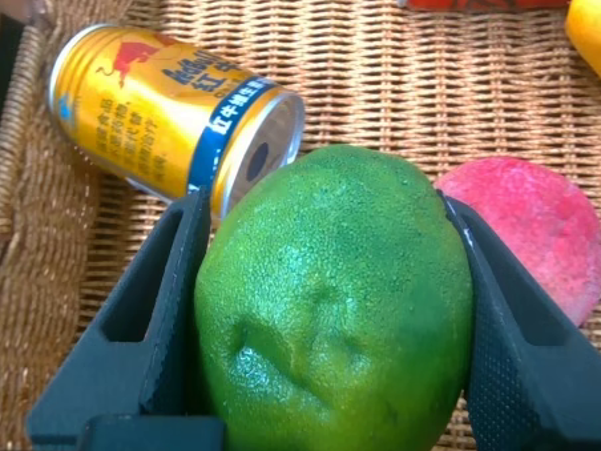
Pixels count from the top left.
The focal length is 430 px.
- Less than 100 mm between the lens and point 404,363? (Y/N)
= Y.
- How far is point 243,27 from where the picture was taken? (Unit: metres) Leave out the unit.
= 0.243
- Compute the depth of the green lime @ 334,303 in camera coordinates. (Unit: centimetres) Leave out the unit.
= 8.2
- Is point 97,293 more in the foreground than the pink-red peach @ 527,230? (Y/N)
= N.
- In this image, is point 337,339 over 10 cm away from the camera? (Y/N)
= N.
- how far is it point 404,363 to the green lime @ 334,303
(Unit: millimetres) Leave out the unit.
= 18
